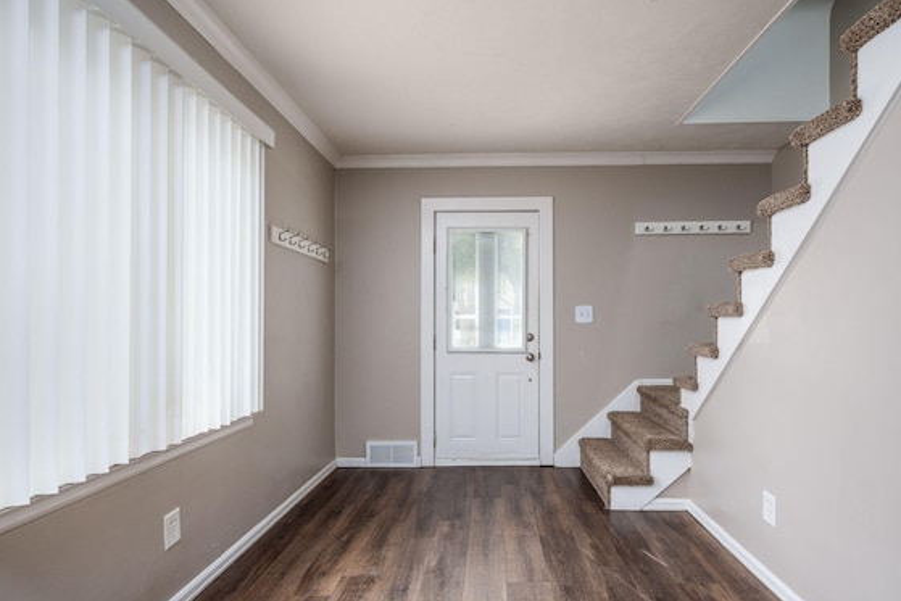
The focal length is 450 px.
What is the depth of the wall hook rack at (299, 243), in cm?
279.5
